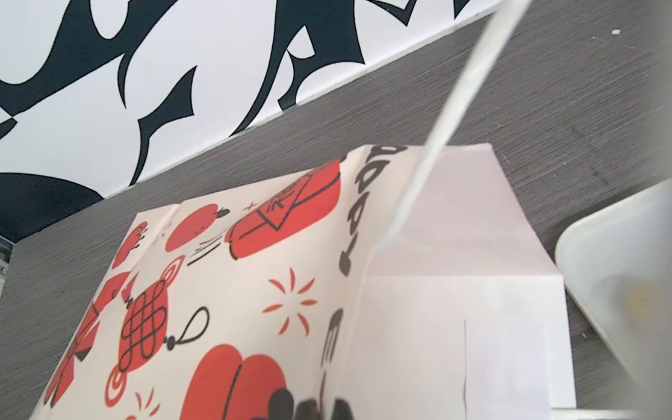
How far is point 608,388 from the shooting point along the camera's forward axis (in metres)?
0.259

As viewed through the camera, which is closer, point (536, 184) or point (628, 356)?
point (628, 356)

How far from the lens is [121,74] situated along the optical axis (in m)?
0.424

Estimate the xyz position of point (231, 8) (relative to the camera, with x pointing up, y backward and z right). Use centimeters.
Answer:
(19.9, -41.5, -11.0)

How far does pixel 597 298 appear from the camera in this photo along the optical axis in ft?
0.927

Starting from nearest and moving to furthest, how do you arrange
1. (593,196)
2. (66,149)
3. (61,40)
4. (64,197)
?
(593,196) < (61,40) < (66,149) < (64,197)

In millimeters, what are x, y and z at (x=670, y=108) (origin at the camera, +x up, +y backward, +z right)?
(80, -348, 279)

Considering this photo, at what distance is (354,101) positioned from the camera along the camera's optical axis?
1.508 ft

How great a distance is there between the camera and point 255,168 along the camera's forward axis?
0.451 metres

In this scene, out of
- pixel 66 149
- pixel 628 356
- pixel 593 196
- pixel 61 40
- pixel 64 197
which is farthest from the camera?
pixel 64 197

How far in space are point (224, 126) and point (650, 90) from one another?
1.445 feet

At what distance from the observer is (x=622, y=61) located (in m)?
0.387

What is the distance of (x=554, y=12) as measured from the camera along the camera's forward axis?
44.6cm

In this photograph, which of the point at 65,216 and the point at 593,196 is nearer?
the point at 593,196

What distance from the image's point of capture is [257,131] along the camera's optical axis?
1.569 ft

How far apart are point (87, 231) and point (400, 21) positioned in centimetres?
44.2

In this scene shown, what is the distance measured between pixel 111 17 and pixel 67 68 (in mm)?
73

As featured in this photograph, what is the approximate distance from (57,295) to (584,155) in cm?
53.0

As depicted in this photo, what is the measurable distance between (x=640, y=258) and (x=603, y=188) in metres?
0.059

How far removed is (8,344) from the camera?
1.335ft

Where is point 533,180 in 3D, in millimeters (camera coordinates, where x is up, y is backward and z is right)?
(24, -348, 166)

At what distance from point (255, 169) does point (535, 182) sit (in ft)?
0.913
